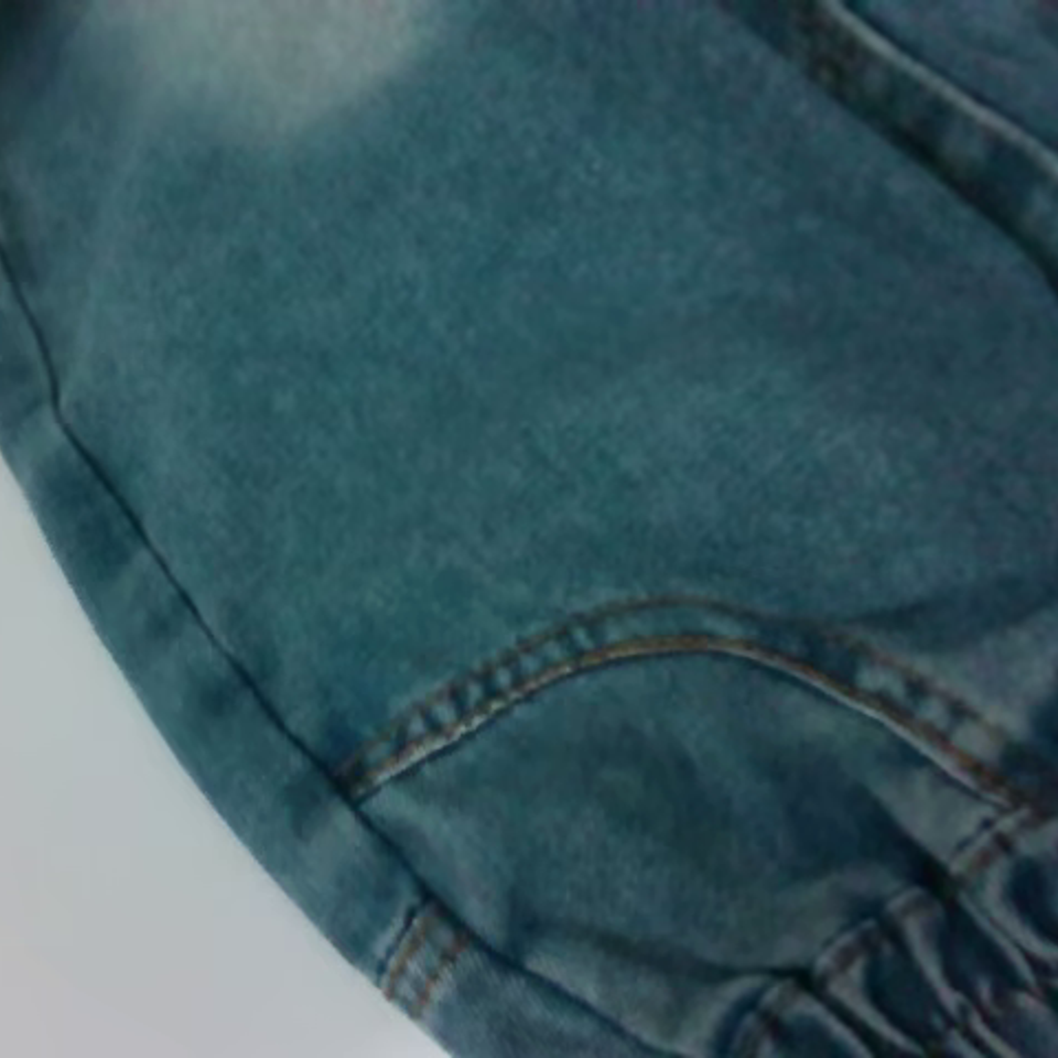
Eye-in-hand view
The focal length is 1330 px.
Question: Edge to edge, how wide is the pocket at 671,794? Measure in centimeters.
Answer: Approx. 8cm.

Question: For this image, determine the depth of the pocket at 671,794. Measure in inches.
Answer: Approx. 9in.

